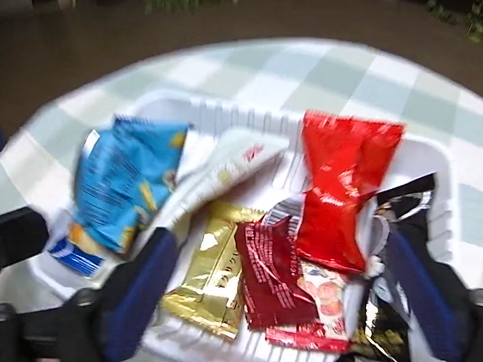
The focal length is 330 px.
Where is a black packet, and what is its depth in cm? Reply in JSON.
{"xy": [382, 340], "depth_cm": 13.6}
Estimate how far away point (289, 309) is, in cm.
15.9
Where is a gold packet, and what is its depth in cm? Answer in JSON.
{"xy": [208, 281], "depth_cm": 17.7}
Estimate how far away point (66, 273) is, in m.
0.17
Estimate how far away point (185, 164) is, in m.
0.27
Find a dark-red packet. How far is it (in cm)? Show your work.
Position in the image: (273, 276)
Edge pixels: (241, 283), (300, 268)
Apparent size = sqrt((300 - 241)^2 + (283 - 268)^2) = 61 px
Actual size ≈ 3.3 cm
Distance from the camera = focal length * actual size / apparent size = 330 * 3.3 / 61 = 17.9 cm
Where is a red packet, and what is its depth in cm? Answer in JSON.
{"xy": [343, 191], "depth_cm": 18.9}
